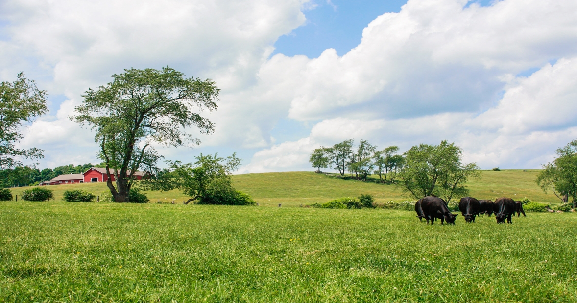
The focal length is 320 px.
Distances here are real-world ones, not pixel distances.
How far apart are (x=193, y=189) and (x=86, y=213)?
23951 millimetres

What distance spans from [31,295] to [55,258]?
248 centimetres

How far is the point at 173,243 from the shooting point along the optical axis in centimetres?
953

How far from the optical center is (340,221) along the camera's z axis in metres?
17.6

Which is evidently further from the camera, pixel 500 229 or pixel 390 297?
pixel 500 229

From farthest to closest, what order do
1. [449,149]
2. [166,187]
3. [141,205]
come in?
[449,149]
[166,187]
[141,205]

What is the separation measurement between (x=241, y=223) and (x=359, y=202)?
104 ft

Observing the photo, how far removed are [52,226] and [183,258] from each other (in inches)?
345

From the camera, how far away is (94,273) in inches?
247

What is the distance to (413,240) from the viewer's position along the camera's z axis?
10.5m

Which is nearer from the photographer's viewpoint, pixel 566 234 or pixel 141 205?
pixel 566 234

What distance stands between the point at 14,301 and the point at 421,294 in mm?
6229

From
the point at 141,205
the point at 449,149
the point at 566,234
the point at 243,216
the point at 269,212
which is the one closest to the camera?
the point at 566,234

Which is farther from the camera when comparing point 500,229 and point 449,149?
point 449,149

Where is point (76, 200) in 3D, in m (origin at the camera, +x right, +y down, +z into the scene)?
(-26.28, 6.12, 39.81)

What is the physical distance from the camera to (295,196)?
7415cm

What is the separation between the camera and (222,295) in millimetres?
5141

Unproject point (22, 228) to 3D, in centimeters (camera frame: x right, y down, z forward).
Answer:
(-979, 284, 1181)

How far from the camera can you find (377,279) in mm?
5978

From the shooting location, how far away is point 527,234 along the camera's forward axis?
493 inches

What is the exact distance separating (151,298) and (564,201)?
81792 millimetres

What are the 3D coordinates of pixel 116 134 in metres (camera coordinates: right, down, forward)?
(-19.90, -1.94, 37.12)

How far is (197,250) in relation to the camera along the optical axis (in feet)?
28.0
